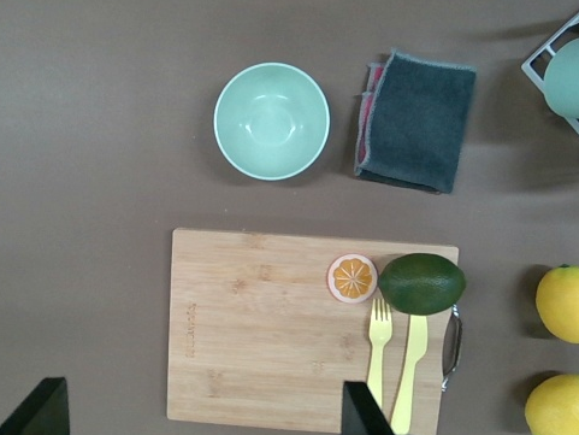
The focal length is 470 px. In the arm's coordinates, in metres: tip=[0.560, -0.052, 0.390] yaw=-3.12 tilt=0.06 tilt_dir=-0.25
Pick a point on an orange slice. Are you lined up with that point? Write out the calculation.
Orange slice: pixel (353, 271)
Where the gripper would land: (247, 241)
Gap right in the image ≈ 0.120 m
Gap up in the image ≈ -0.035 m
Image right, in the arm's axes = (cos(yaw), sin(yaw)) = (cos(-3.12), sin(-3.12)) = (-1.000, -0.022)
Image up, in the arm's axes = (-sin(yaw), cos(yaw)) = (0.022, -1.000)
Move = gap right * image right + gap up * image up = 0.120 * (-1.000, -0.022) + (-0.035) * (0.022, -1.000) = (-0.121, 0.032) m
New position = tip + move = (0.560, -0.052) + (-0.121, 0.032) = (0.439, -0.020) m
Distance to move = sqrt((-0.121)^2 + 0.032^2) = 0.125 m
Lined up (within 0.02 m)? 0.125 >= 0.02, so no
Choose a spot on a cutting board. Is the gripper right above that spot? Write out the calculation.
Cutting board: pixel (265, 347)
Where the gripper would land: (247, 241)
Gap right in the image ≈ 0.020 m
Gap up in the image ≈ -0.127 m
Image right, in the arm's axes = (cos(yaw), sin(yaw)) = (cos(-3.12), sin(-3.12)) = (-1.000, -0.022)
Image up, in the arm's axes = (-sin(yaw), cos(yaw)) = (0.022, -1.000)
Move = gap right * image right + gap up * image up = 0.020 * (-1.000, -0.022) + (-0.127) * (0.022, -1.000) = (-0.023, 0.127) m
New position = tip + move = (0.560, -0.052) + (-0.023, 0.127) = (0.537, 0.075) m
Distance to move = sqrt((-0.023)^2 + 0.127^2) = 0.129 m
Lined up (within 0.02 m)? 0.129 >= 0.02, so no
